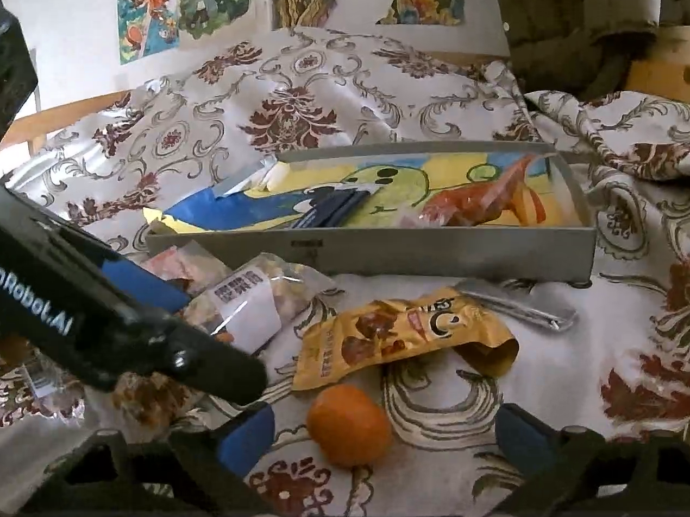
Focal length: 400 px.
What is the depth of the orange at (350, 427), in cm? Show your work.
True size ≈ 3.5 cm
Edges: (325, 390), (375, 463)
Size in the image = √((375 - 325)² + (463 - 390)²) = 88 px
Distance from the camera = focal length × true size / size in the image = 400 × 3.5 / 88 = 15.9 cm
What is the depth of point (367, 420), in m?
0.15
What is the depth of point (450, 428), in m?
0.16
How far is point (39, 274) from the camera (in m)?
0.07
